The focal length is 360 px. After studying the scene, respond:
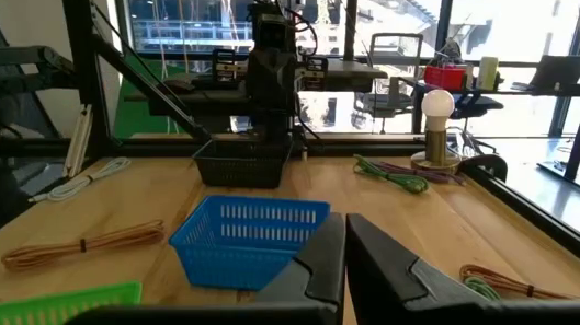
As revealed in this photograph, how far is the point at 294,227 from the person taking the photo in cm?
43.6

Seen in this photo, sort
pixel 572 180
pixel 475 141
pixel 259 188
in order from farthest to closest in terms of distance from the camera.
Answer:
pixel 475 141 > pixel 572 180 > pixel 259 188

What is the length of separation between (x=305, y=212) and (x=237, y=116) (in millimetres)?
767

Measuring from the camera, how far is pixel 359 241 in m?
0.083

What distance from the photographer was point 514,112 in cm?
382.4

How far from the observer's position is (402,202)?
56.0 cm

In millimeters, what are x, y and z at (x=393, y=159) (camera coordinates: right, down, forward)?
(225, -7, 759)

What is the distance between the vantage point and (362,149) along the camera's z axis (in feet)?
2.588

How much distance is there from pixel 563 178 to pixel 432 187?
3.175 meters

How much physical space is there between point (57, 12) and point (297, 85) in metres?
3.272

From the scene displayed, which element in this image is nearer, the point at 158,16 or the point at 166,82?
the point at 166,82

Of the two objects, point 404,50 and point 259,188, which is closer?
point 259,188

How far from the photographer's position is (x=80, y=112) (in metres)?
0.722

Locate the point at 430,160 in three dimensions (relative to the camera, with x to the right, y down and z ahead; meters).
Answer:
(0.279, -0.004, 0.686)

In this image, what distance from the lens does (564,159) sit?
128.51 inches

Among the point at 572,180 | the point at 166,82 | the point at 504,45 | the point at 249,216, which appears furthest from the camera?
the point at 504,45

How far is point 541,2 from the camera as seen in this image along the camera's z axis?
3.625 m

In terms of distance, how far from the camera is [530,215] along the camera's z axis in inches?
19.74

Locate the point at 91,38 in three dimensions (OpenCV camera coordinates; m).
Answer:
(-0.368, -0.231, 0.686)

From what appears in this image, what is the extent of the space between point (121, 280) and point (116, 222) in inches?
5.48

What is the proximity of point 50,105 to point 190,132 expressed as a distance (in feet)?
10.064

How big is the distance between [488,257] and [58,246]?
0.503 metres
